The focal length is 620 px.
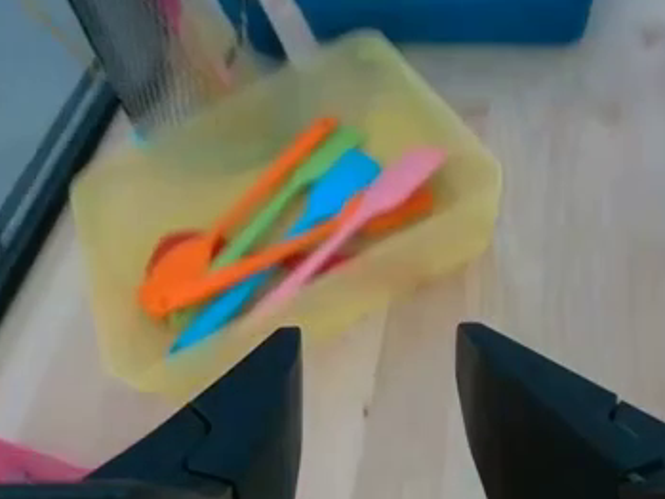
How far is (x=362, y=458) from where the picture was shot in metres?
0.348

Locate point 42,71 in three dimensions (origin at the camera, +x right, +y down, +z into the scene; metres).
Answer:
(-1.054, -0.647, 2.192)

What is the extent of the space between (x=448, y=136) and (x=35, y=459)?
0.305 meters

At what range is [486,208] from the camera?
0.362 m

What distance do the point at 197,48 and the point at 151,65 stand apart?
0.047 meters

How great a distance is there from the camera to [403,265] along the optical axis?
0.374m

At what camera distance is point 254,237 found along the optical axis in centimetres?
44.5

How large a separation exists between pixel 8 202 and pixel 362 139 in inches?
66.35

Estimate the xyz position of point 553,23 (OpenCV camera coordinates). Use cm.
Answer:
(16.9, -17.3, 47.4)

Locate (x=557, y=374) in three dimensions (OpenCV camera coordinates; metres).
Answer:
(0.030, 0.017, 0.084)

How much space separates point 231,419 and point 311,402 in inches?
12.25

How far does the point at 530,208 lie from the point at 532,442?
357mm

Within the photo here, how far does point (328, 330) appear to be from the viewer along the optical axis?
38.8 centimetres

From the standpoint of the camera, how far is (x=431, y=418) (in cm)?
35.2

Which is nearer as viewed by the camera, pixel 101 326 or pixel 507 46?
pixel 101 326

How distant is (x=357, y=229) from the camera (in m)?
0.423

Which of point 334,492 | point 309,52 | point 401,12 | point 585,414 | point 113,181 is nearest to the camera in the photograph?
point 585,414

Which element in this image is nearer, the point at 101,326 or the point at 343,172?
the point at 101,326

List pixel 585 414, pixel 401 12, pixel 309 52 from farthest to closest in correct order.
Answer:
pixel 309 52 → pixel 401 12 → pixel 585 414

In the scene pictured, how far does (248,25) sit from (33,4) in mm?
2488

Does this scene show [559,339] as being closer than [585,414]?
No

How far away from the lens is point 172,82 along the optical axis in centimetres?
46.4

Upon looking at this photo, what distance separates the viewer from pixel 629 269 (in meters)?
0.373
